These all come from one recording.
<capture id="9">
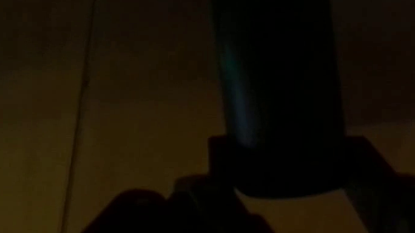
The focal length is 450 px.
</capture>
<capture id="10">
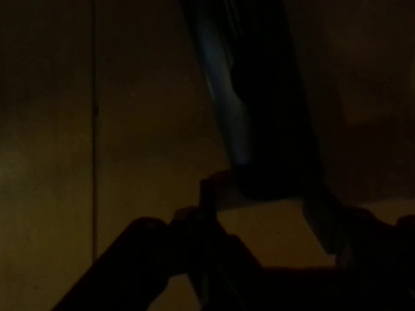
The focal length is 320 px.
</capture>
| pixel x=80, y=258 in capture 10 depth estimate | 17.6 cm |
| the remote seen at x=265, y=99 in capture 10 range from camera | 13.8 cm |
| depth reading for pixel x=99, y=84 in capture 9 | 19.8 cm |
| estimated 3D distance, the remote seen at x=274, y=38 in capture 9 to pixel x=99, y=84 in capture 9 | 8.7 cm |
